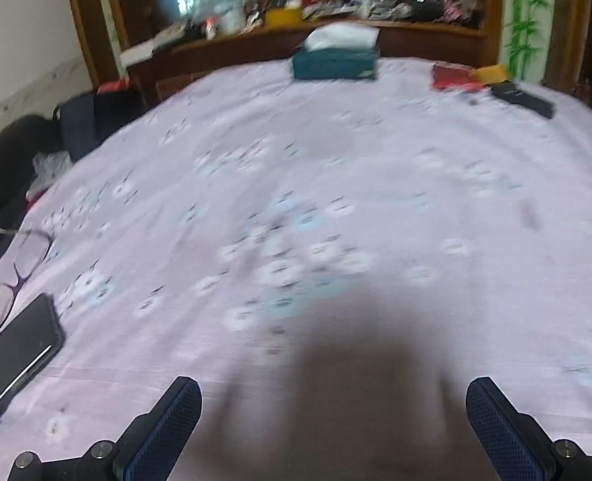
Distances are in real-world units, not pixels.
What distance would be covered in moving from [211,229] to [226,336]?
9.9 centimetres

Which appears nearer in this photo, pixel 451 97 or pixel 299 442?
pixel 299 442

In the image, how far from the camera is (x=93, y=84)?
1.120 meters

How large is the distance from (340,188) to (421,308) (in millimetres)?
127

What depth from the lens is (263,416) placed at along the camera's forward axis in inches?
5.21

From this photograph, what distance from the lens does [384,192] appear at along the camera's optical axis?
246 millimetres

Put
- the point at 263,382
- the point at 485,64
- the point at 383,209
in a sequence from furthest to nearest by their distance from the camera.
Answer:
the point at 485,64, the point at 383,209, the point at 263,382

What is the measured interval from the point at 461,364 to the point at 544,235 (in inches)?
5.38

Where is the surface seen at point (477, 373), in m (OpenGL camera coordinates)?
(0.088, -0.063, -0.128)

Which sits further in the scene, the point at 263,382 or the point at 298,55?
the point at 298,55

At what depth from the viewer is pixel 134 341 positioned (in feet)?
0.573

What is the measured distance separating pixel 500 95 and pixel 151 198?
51.7 cm

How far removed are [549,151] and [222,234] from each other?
368 millimetres

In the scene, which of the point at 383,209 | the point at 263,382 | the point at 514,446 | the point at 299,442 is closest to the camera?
the point at 514,446

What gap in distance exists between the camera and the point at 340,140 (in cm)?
32.3

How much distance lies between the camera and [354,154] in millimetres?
296

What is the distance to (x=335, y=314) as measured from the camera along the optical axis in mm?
169

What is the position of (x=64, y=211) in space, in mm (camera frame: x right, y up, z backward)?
(-291, 47, -328)

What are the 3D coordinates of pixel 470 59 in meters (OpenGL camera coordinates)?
(0.458, 0.530, -0.700)

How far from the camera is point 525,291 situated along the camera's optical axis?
0.157 meters

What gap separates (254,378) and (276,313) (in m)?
0.040

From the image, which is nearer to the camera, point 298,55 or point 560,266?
point 560,266

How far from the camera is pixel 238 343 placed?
0.164m
